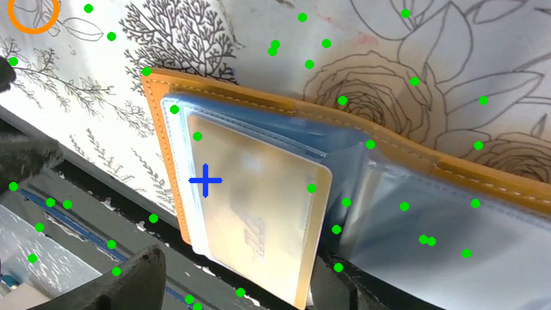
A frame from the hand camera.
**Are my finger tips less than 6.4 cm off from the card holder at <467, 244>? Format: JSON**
{"estimate": false}

